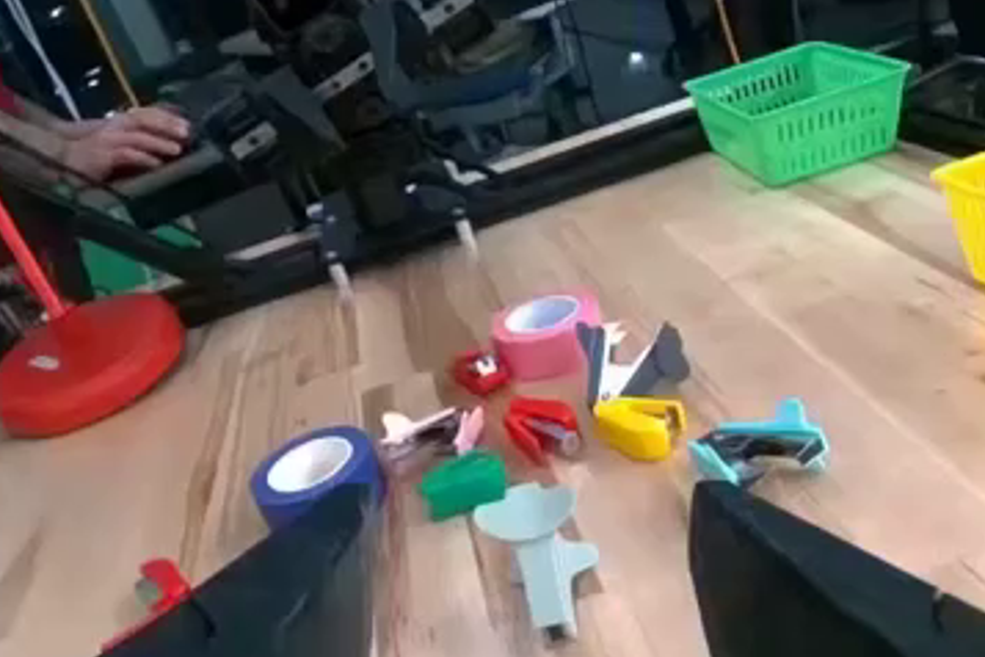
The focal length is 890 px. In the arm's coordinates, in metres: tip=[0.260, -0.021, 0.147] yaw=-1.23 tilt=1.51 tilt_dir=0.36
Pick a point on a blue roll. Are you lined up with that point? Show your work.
Blue roll: pixel (324, 459)
Spot straight below the gripper: below the picture
Gap right in the picture ~ -0.123 m
Gap up in the picture ~ 0.284 m
Picture right, in the arm's axes = (cos(yaw), sin(yaw)) = (cos(-1.23), sin(-1.23)) = (0.334, -0.942)
Picture up, in the arm's axes = (-sin(yaw), cos(yaw)) = (0.942, 0.334)
Move = gap right * picture right + gap up * picture up = -0.123 * (0.334, -0.942) + 0.284 * (0.942, 0.334) = (0.226, 0.211) m
Goal = tip + move = (0.260, -0.021) + (0.226, 0.211) = (0.486, 0.190) m
Distance to move = sqrt(0.226**2 + 0.211**2) = 0.309 m
Lined up (within 0.02 m)? 0.309 >= 0.02, so no
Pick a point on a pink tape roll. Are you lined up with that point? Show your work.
Pink tape roll: pixel (533, 329)
Spot straight below the gripper: below the picture
Gap right in the picture ~ -0.012 m
Gap up in the picture ~ 0.371 m
Picture right, in the arm's axes = (cos(yaw), sin(yaw)) = (cos(-1.23), sin(-1.23)) = (0.334, -0.942)
Picture up, in the arm's axes = (-sin(yaw), cos(yaw)) = (0.942, 0.334)
Move = gap right * picture right + gap up * picture up = -0.012 * (0.334, -0.942) + 0.371 * (0.942, 0.334) = (0.345, 0.135) m
Goal = tip + move = (0.260, -0.021) + (0.345, 0.135) = (0.605, 0.114) m
Distance to move = sqrt(0.345**2 + 0.135**2) = 0.370 m
Lined up (within 0.02 m)? 0.370 >= 0.02, so no
